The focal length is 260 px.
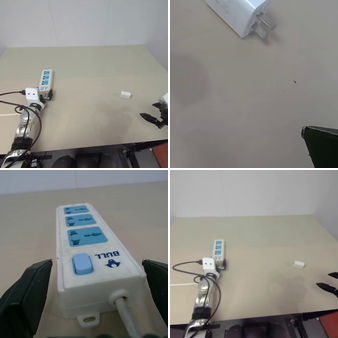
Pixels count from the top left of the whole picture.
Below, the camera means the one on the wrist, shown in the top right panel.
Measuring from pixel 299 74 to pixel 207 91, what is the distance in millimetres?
81

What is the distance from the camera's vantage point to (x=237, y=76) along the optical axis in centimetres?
20.7

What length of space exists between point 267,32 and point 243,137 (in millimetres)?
98

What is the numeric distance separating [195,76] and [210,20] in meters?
0.05

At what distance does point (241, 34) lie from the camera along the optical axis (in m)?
0.22

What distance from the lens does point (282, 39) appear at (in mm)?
236

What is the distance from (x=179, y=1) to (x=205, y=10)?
2.3cm

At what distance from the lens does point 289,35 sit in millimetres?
241

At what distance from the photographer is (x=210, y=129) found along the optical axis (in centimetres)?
18.0

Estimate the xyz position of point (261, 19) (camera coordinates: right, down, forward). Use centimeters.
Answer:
(0.5, -5.3, 21.9)

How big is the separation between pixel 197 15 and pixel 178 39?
30 mm

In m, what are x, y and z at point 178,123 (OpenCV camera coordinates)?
(-0.054, 0.028, 0.174)

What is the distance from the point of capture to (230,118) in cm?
18.9

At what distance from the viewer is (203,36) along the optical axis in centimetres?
21.1

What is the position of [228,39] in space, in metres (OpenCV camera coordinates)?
(-0.022, -0.037, 0.218)

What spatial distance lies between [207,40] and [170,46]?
0.103ft

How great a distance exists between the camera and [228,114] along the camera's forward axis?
0.624ft

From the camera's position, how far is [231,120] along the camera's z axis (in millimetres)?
188
